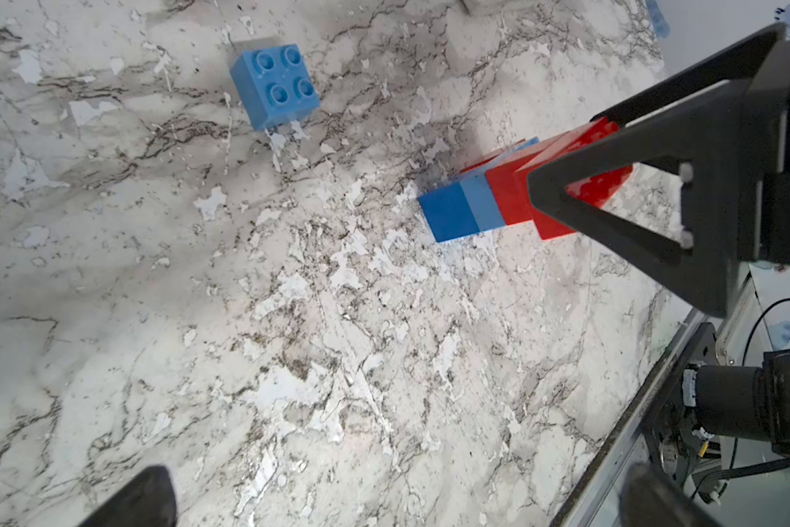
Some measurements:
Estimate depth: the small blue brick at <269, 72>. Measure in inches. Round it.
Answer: 9 inches.
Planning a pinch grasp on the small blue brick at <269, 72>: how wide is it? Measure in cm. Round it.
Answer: 4 centimetres.
